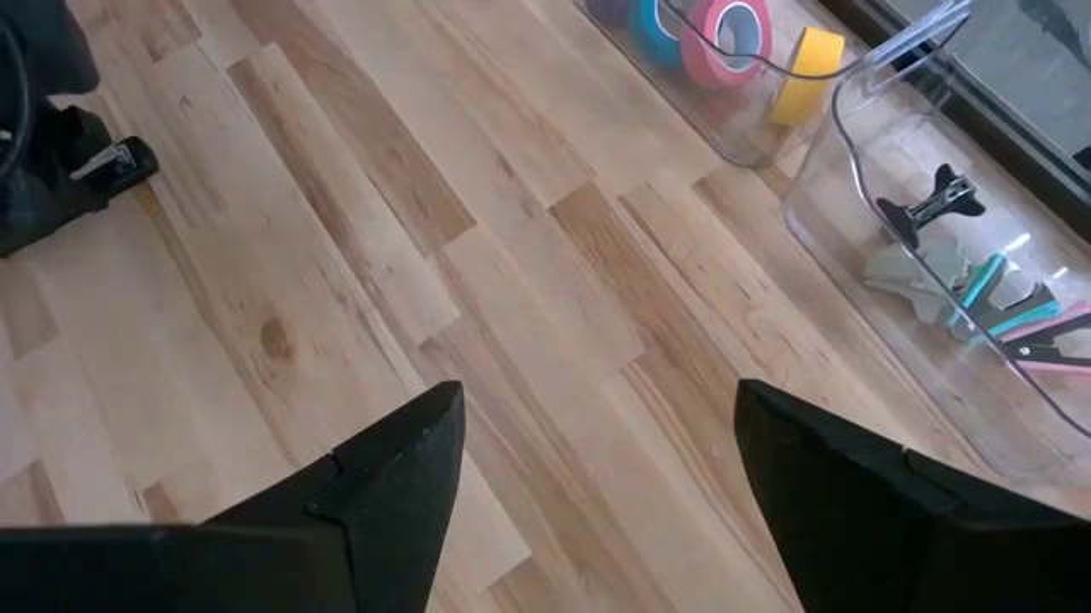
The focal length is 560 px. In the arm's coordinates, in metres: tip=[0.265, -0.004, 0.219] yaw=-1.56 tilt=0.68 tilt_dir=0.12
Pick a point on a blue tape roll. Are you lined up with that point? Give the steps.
Blue tape roll: at (657, 43)
Spot straight below the gripper: (607, 461)
Offset right in the image ≈ 0.044 m
Offset up in the image ≈ 0.283 m
Image right, in the arm's axes = (cos(yaw), sin(yaw)) = (cos(-1.56), sin(-1.56)) = (0.011, -1.000)
Image up, in the arm's axes = (-sin(yaw), cos(yaw)) = (1.000, 0.011)
Move = offset right · image right + offset up · image up = 0.044 · (0.011, -1.000) + 0.283 · (1.000, 0.011) = (0.283, -0.041) m
Target = tip + move = (0.265, -0.004) + (0.283, -0.041) = (0.548, -0.045) m
Distance to move = √(0.283² + (-0.041)²) = 0.286 m
Lined up (within 0.02 m)? 0.286 ≥ 0.02, so no
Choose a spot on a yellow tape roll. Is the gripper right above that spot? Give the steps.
Yellow tape roll: at (820, 45)
Spot straight below the gripper: (607, 461)
Offset right in the image ≈ 0.140 m
Offset up in the image ≈ 0.245 m
Image right, in the arm's axes = (cos(yaw), sin(yaw)) = (cos(-1.56), sin(-1.56)) = (0.011, -1.000)
Image up, in the arm's axes = (-sin(yaw), cos(yaw)) = (1.000, 0.011)
Move = offset right · image right + offset up · image up = 0.140 · (0.011, -1.000) + 0.245 · (1.000, 0.011) = (0.247, -0.137) m
Target = tip + move = (0.265, -0.004) + (0.247, -0.137) = (0.512, -0.141) m
Distance to move = √(0.247² + (-0.137)²) = 0.282 m
Lined up (within 0.02 m)? 0.282 ≥ 0.02, so no
